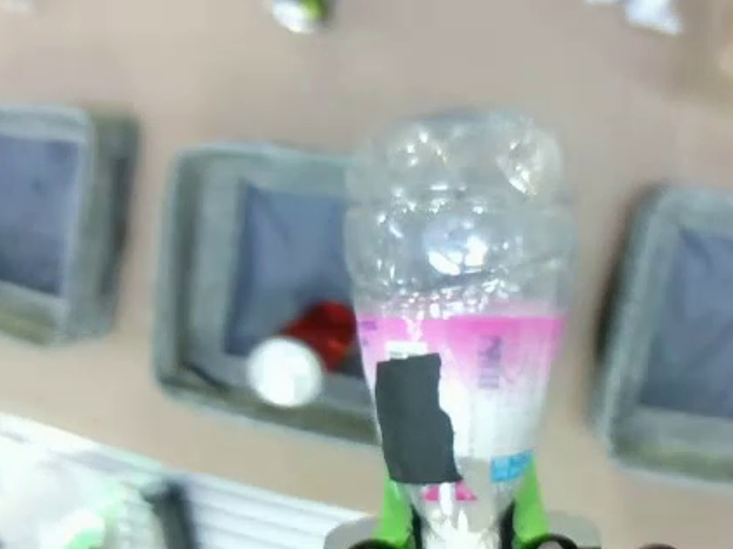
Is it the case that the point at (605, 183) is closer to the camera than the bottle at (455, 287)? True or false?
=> False
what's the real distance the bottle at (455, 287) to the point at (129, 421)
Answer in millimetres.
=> Close to 594 mm.
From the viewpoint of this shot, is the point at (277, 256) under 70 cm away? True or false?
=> True
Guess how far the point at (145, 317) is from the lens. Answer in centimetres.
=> Approximately 60.0 cm.
